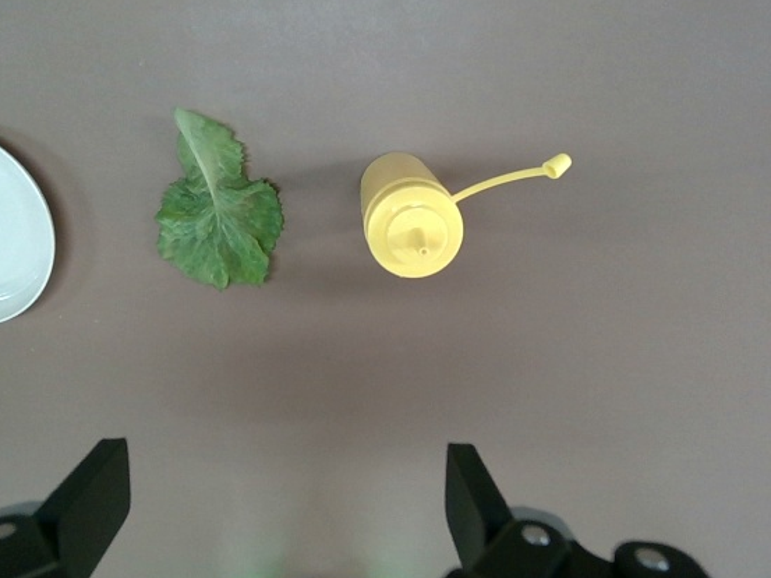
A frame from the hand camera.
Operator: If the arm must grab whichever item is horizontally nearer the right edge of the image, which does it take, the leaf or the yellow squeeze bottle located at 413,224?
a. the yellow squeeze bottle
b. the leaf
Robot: a. the yellow squeeze bottle
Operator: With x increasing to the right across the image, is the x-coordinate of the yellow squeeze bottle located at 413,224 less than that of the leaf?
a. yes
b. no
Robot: b. no
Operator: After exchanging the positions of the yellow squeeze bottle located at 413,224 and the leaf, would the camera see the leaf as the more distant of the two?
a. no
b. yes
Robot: a. no
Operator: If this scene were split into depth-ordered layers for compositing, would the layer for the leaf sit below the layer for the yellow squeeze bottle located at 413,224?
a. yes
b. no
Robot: a. yes
